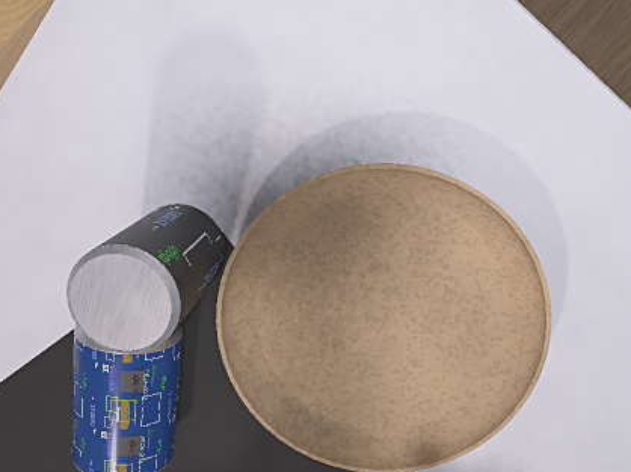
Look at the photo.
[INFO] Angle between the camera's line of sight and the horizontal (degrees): 75 deg
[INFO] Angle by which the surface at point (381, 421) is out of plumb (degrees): 89 deg
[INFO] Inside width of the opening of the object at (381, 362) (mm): 227 millimetres
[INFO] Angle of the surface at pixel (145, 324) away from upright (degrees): 90 deg
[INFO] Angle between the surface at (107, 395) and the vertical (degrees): 90 deg
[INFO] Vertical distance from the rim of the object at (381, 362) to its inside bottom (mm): 25 millimetres
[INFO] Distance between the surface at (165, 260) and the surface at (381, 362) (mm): 195 millimetres
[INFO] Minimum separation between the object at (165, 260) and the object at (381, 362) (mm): 5 millimetres
